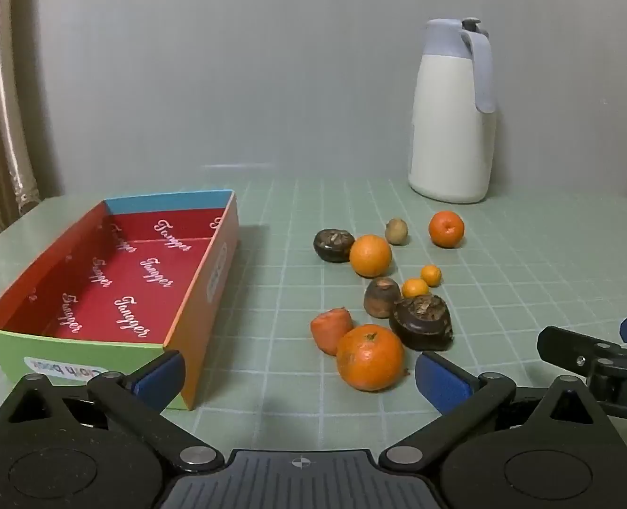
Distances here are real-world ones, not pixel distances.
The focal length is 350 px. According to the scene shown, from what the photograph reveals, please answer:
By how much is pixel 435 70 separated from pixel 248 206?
30.9 cm

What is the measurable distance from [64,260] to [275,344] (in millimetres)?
221

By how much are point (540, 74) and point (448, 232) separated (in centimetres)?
41.2

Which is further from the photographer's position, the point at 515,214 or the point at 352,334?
the point at 515,214

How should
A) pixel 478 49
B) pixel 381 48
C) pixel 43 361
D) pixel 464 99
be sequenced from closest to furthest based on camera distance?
pixel 43 361
pixel 478 49
pixel 464 99
pixel 381 48

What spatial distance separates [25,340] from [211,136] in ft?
1.577

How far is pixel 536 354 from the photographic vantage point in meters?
0.216

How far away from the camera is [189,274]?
31.5 cm

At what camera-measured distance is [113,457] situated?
0.167 feet

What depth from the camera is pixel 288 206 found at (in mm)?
456

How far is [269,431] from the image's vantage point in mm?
176

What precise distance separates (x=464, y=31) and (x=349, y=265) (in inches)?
12.63

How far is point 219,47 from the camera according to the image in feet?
1.597

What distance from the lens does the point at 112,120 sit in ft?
1.788

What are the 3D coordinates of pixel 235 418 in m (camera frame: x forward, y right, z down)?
(0.183, -0.045, 0.094)

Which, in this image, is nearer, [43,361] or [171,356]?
[171,356]

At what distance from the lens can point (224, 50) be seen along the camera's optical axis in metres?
0.489

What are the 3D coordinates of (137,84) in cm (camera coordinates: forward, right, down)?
(51.5, -30.8, -30.5)

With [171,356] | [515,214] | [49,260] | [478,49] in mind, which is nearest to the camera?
[171,356]

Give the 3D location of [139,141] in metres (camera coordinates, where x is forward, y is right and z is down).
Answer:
(0.566, -0.316, -0.210)

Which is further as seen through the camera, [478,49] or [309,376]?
[478,49]

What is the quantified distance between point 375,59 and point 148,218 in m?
0.408

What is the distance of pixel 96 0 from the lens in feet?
1.401
